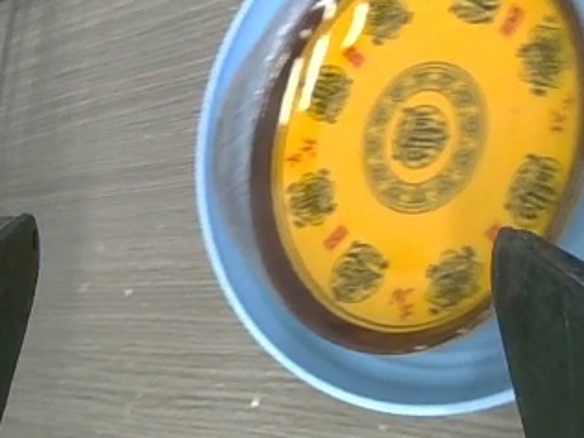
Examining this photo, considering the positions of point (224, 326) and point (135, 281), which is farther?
point (135, 281)

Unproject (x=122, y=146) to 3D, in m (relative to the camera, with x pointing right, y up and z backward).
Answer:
(-0.089, 0.038, -0.415)

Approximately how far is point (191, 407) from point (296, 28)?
17.2 cm

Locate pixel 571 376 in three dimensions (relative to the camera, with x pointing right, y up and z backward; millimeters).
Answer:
(38, -21, -112)

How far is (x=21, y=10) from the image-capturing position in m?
0.496

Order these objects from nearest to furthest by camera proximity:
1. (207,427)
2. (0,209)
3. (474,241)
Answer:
(474,241) → (207,427) → (0,209)

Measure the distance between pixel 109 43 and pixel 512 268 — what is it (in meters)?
0.345

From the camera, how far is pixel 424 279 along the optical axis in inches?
10.74

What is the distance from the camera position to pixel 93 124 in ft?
1.418

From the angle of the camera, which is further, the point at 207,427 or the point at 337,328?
the point at 207,427

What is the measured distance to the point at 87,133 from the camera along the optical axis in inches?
17.07

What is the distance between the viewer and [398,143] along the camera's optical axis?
0.959 feet

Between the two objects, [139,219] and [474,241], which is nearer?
[474,241]

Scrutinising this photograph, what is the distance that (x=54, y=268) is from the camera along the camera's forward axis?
43.4 centimetres

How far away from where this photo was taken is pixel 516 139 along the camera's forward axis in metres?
0.254

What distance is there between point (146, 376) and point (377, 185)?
15.6 centimetres

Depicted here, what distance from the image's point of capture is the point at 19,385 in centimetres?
43.8

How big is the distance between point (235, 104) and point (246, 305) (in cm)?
8.7

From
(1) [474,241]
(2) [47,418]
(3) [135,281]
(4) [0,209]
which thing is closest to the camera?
(1) [474,241]

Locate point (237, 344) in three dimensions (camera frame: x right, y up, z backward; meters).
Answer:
(-0.024, -0.053, -0.349)

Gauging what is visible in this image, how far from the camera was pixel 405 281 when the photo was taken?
278 mm

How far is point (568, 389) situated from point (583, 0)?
0.186 metres

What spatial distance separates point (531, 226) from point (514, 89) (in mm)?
47
